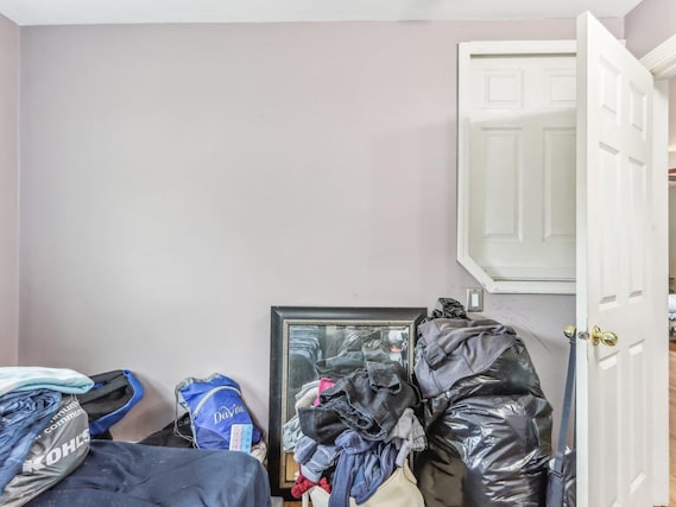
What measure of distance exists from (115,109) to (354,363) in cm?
185

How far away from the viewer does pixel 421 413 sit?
1392 millimetres

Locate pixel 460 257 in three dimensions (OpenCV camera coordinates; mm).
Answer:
(630, 18, 1681)

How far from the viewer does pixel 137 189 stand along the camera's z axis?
182 cm

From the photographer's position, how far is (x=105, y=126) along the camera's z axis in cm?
183

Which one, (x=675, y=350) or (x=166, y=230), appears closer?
(x=166, y=230)

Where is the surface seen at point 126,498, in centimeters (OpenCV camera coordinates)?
(-57, 67, 93)

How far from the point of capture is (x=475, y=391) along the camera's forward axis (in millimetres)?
1281

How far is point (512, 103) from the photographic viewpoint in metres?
1.68

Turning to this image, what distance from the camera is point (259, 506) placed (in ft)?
3.56

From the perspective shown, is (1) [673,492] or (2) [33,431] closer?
(2) [33,431]

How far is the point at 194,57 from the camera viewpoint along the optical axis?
5.90ft

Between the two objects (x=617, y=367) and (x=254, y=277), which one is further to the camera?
(x=254, y=277)

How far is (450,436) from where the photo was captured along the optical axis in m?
1.30

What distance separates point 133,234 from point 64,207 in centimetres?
40

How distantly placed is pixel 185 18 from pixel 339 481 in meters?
2.28

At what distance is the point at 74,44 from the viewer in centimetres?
184

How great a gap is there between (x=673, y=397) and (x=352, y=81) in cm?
372

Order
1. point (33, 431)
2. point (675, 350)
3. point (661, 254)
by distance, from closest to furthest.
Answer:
1. point (33, 431)
2. point (661, 254)
3. point (675, 350)

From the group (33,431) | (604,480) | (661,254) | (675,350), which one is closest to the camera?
(33,431)

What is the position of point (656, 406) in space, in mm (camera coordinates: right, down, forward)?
(1537, 738, 1542)

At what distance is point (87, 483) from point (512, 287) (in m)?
1.82

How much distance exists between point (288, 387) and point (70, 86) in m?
1.98
